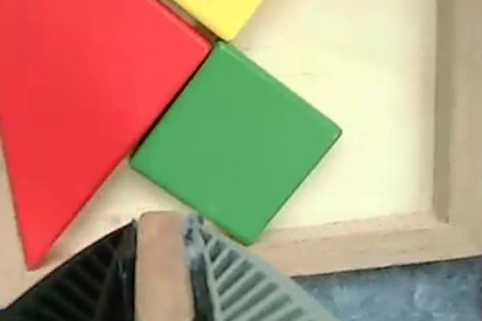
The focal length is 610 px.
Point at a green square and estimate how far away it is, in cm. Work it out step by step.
Pixel: (236, 140)
Opposite edges: (191, 206), (282, 84)
Size in pixels = √((282 - 191)² + (206 - 84)²) = 152 px
Physical size ≈ 3.5 cm
Distance = focal length · physical size / size in pixels = 610 · 3.5 / 152 = 14.0 cm
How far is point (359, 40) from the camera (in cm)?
14.2
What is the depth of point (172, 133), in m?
0.140
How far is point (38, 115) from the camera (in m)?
0.138
